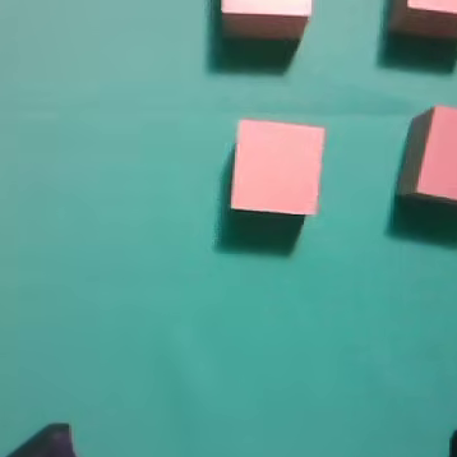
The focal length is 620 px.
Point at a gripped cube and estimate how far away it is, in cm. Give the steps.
Position in the image: (272, 19)
Edge pixels: (222, 20), (308, 20)
Size in the image = 308 - 222 = 86 px
Real size ~ 3.0 cm
Distance from the camera = focal length * real size / size in the image = 620 * 3.0 / 86 = 21.6 cm
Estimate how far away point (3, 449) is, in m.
0.255
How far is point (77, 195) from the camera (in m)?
0.246
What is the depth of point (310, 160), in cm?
22.0
